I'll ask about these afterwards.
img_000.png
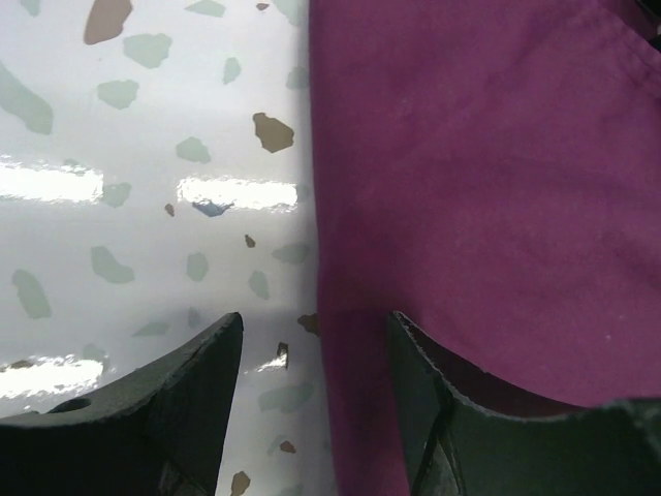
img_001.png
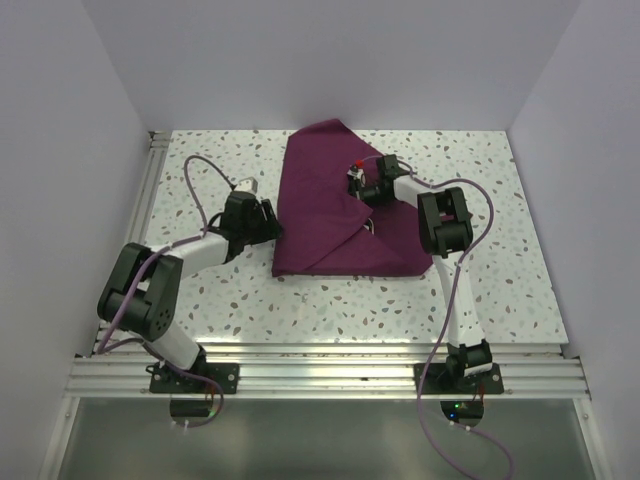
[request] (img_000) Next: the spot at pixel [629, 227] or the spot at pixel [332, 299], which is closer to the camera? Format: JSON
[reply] {"value": "spot at pixel [332, 299]"}
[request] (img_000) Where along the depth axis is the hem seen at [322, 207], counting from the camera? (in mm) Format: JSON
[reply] {"value_mm": 171}
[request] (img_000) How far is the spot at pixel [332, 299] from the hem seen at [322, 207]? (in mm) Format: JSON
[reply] {"value_mm": 39}
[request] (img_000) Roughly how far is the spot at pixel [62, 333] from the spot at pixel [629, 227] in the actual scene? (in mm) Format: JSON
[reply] {"value_mm": 265}
